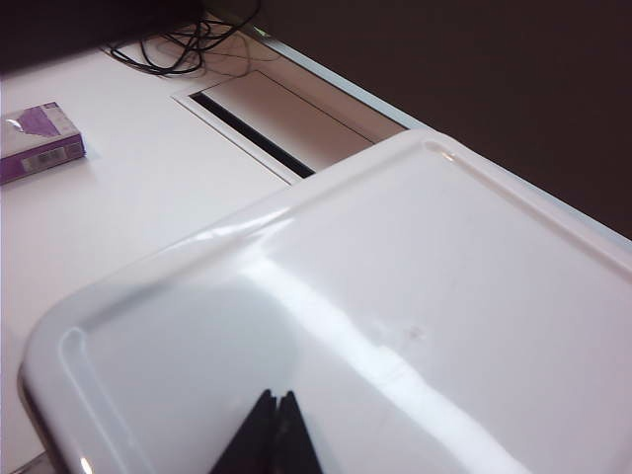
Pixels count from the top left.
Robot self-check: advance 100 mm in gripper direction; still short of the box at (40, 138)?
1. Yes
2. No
1.
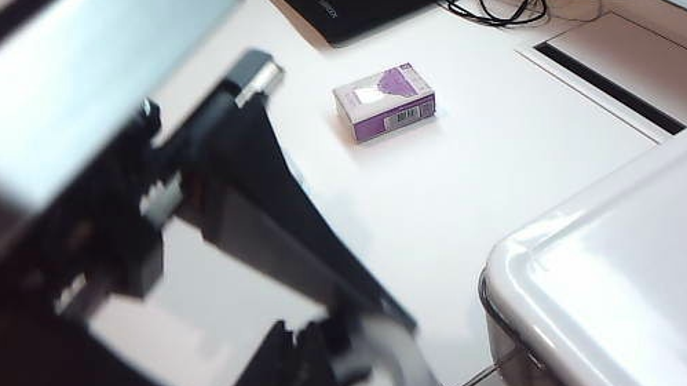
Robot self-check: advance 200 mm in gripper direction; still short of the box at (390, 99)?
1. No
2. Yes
2.
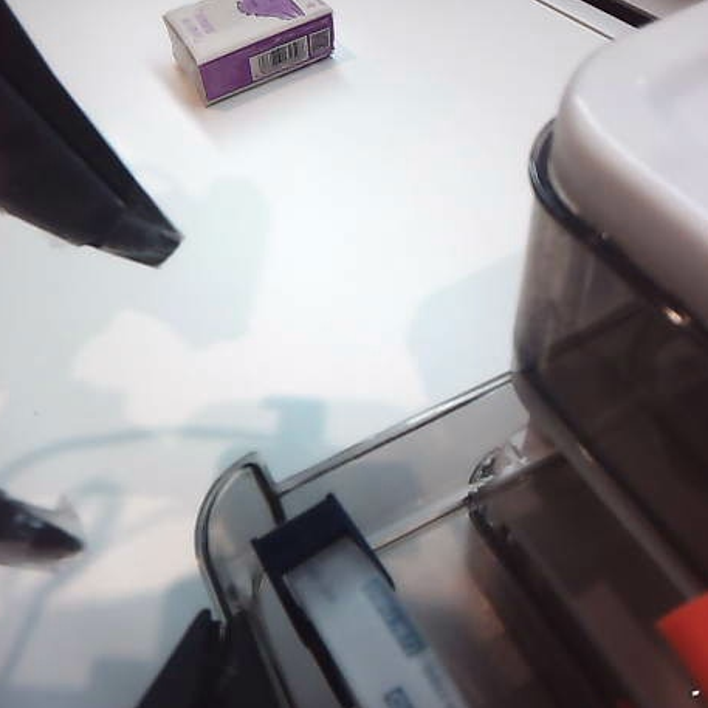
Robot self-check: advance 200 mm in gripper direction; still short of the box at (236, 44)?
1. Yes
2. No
1.
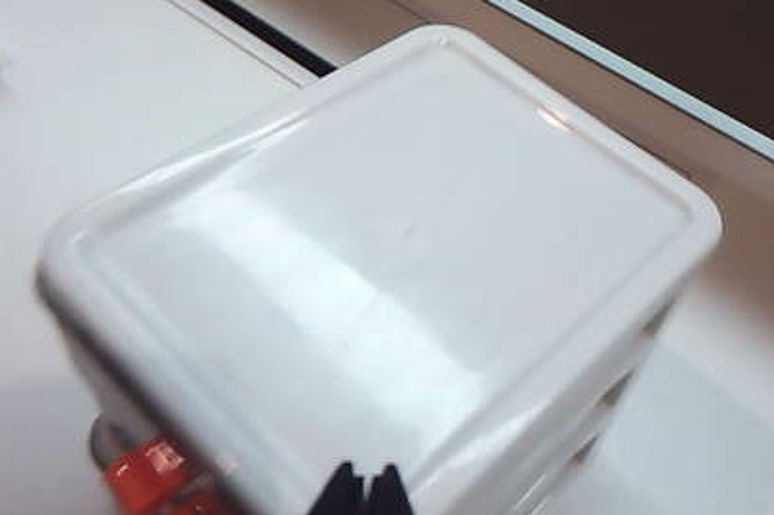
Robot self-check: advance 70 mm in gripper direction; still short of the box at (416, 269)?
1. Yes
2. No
1.
